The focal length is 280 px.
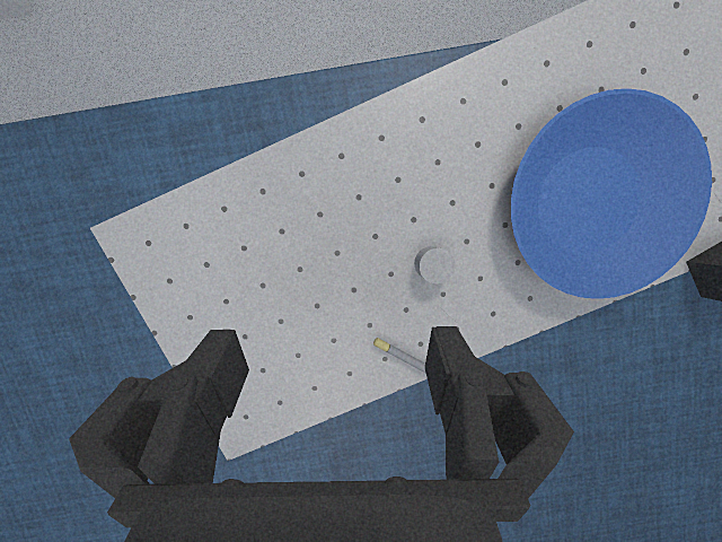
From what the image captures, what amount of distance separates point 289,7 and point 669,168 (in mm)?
1294

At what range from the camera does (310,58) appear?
1.041m

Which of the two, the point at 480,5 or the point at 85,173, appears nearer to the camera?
the point at 85,173

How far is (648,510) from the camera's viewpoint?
0.878 feet

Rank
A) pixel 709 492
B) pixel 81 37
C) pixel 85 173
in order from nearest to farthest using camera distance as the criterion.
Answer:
1. pixel 85 173
2. pixel 709 492
3. pixel 81 37

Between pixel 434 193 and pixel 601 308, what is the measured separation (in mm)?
173

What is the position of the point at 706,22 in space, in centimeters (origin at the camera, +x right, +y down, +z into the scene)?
(25.0, -18.0, 20.1)

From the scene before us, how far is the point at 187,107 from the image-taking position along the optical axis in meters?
0.201

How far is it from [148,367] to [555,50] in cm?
39.9

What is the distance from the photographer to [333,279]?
0.223 meters

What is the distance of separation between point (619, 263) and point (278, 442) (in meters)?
0.317

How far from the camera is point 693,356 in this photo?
0.796 feet

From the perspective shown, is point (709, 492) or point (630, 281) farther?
point (709, 492)

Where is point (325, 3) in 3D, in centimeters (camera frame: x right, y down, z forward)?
(-13.0, -97.4, 101.4)

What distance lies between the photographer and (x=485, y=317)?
23.2 cm

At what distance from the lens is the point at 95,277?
0.218m

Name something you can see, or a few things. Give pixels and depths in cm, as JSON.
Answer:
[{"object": "cap", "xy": [434, 264], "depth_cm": 20.5}, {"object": "plate", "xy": [610, 193], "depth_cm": 21.4}]

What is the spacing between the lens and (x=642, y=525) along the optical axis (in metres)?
0.270
